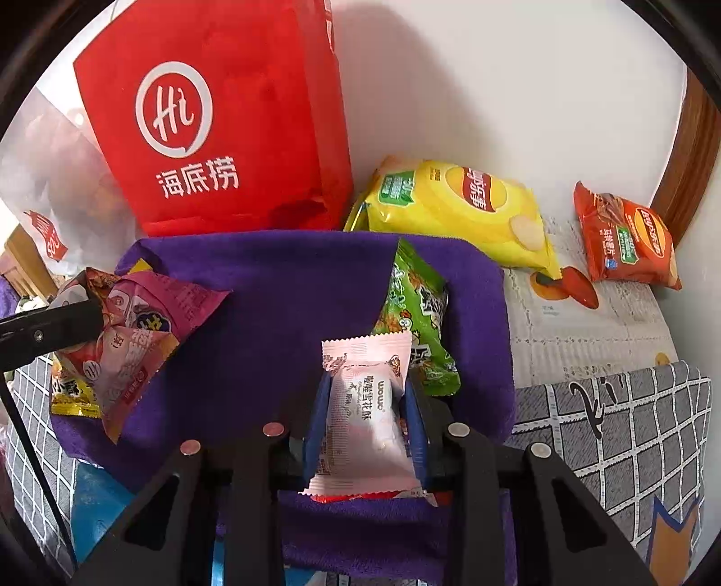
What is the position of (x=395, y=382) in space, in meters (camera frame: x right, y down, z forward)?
(0.012, 0.031, 0.111)

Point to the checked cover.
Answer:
(631,428)

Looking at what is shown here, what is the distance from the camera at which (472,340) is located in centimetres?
14.9

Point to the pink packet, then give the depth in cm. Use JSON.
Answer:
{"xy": [365, 419], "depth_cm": 10.2}

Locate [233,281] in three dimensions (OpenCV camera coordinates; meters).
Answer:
(-0.113, -0.021, 0.216)

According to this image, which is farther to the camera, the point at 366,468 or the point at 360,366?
the point at 360,366

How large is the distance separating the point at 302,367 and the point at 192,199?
0.174m

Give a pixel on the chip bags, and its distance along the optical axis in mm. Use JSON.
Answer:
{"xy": [455, 203], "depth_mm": 210}

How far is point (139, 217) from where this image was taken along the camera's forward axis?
213 millimetres

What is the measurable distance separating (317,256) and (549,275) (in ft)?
0.642

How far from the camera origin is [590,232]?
0.714ft

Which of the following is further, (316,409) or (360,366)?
(360,366)

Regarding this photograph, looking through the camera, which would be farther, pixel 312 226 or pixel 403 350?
pixel 312 226

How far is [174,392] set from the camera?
0.522 feet

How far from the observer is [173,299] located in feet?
0.537

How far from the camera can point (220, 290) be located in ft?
0.694

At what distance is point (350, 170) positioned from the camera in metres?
0.271

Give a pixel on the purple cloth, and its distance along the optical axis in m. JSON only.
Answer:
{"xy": [280, 293], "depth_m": 0.206}

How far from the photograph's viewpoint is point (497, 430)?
0.111 m

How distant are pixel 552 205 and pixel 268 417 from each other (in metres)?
0.377

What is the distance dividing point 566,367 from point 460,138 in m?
0.242
